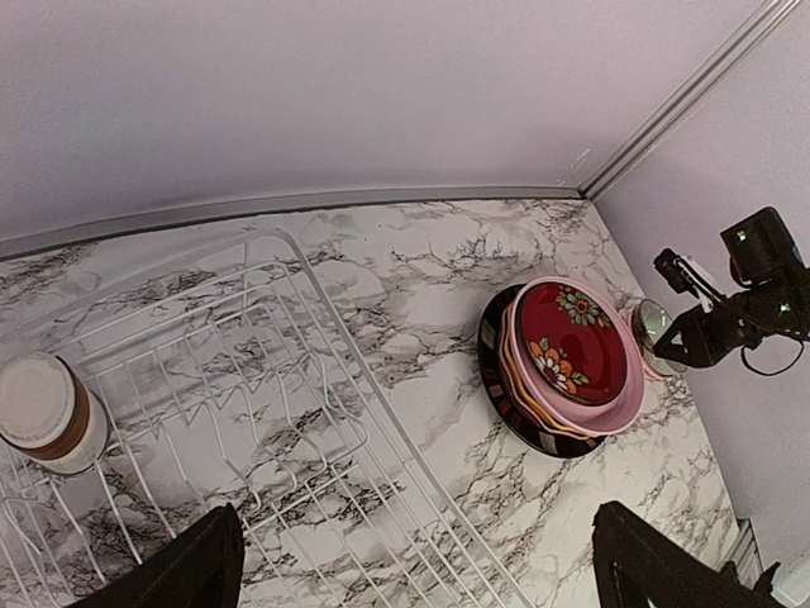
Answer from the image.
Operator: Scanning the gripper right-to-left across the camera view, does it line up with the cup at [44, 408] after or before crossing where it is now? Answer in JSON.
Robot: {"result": "after"}
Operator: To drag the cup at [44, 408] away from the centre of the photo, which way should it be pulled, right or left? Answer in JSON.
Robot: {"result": "left"}
